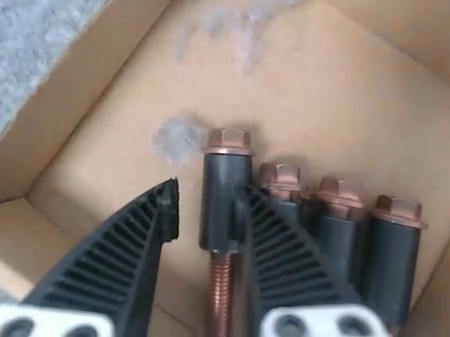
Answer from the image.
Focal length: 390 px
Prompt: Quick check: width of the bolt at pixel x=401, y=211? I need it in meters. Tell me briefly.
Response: The bolt at pixel x=401, y=211 is approximately 0.010 m in width.

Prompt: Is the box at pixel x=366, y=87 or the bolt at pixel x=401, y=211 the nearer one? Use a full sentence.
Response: Measured from the camera, the closer of the box at pixel x=366, y=87 and the bolt at pixel x=401, y=211 is the bolt.

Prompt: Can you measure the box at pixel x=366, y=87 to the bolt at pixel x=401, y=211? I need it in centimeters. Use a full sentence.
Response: The vector from the box at pixel x=366, y=87 to the bolt at pixel x=401, y=211 has a length of 6.7 cm.

